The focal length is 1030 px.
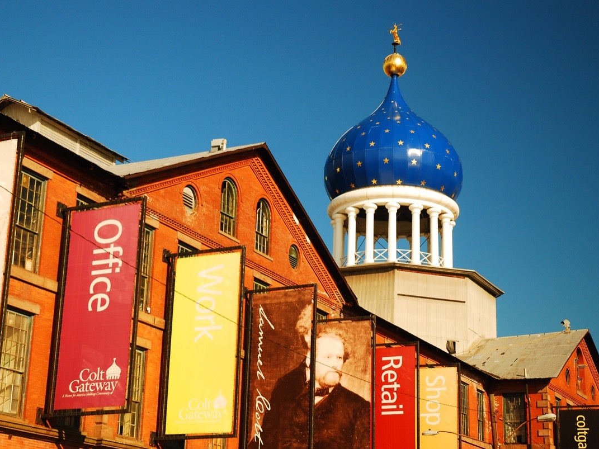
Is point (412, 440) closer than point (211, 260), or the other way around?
point (211, 260)

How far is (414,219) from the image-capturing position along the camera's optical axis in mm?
56758

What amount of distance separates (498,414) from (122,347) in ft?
108

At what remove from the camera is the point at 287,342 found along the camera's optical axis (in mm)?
29561

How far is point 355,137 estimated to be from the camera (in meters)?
59.3

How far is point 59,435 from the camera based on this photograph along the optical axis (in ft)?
79.6

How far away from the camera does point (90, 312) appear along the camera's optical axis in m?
24.0

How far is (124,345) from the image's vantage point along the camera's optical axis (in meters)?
23.0

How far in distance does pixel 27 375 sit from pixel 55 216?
411cm

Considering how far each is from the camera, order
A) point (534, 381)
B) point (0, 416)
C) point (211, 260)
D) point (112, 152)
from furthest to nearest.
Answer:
point (534, 381)
point (112, 152)
point (211, 260)
point (0, 416)

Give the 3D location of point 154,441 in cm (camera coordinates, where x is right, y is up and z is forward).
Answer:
(-386, -577, 2729)

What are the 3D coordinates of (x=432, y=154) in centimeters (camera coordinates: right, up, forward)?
(740, 391, 5752)

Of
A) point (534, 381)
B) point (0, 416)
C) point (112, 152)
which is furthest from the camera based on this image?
point (534, 381)

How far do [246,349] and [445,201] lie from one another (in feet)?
97.1

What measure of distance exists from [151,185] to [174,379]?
5.82m

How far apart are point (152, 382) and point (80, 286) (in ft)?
14.8

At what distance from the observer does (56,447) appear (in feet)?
79.6

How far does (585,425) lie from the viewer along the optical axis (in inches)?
2005

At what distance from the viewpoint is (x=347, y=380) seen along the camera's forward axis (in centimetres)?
3180

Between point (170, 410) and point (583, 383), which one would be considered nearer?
point (170, 410)

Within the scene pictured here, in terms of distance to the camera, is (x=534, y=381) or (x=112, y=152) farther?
(x=534, y=381)

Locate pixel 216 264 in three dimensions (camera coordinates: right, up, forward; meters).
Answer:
(-2.22, -1.07, 27.37)

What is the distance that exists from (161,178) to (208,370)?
6286mm
